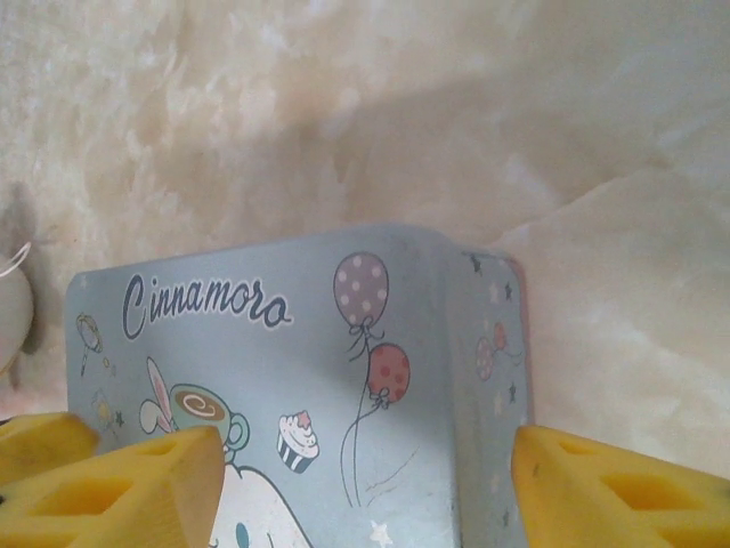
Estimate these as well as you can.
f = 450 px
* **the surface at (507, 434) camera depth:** 12.4 centimetres.
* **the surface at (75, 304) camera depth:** 18.3 centimetres.
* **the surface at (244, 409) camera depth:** 12.6 centimetres.
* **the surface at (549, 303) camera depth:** 15.2 centimetres.
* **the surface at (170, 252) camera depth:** 27.4 centimetres.
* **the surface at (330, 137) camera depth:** 20.5 centimetres.
